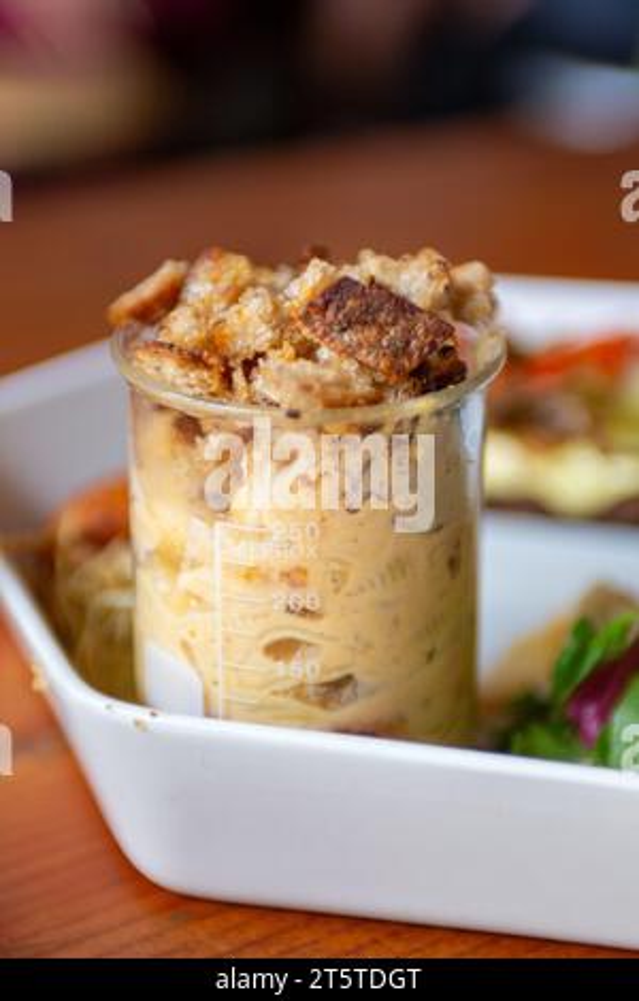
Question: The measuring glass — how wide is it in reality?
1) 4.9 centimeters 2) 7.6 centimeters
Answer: 2) 7.6 centimeters

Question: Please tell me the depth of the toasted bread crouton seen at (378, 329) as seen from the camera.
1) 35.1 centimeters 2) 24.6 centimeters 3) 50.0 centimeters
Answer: 3) 50.0 centimeters

